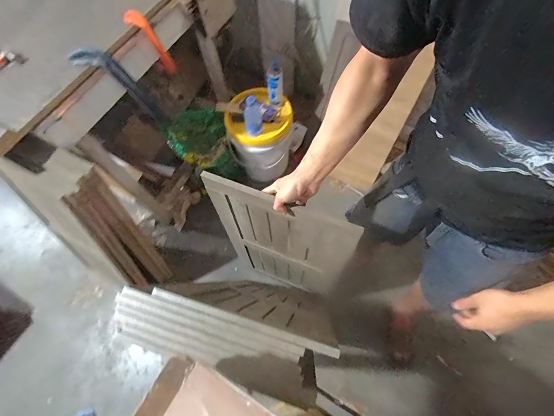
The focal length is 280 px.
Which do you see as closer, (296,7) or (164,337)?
(164,337)

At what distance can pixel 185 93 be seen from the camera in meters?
1.297

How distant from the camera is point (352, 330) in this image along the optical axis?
1204 millimetres

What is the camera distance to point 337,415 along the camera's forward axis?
1.095 meters

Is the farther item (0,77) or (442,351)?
(442,351)

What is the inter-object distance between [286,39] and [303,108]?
34.2 cm

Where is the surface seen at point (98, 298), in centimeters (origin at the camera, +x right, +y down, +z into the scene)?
(-82.7, 42.1, 129.0)

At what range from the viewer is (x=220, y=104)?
124.2cm

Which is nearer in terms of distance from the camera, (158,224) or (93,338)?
(93,338)

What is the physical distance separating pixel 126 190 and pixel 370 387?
1.396 m

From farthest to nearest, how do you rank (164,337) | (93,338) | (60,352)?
(60,352) → (93,338) → (164,337)

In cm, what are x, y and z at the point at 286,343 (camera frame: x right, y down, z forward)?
(1.8, 25.8, 53.0)

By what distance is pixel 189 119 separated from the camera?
1.421m

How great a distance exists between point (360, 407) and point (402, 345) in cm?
31.1

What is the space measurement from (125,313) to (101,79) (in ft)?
2.204

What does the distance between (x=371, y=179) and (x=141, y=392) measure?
137.9cm

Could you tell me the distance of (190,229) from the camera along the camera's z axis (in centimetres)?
151.3

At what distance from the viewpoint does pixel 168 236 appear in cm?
146.3

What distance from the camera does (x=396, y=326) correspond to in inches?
48.62

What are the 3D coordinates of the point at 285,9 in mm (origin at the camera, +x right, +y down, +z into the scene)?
(40, -903, 1263)

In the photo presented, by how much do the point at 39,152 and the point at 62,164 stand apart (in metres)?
0.054

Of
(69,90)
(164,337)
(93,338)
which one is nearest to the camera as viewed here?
(164,337)

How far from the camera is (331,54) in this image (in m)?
1.213
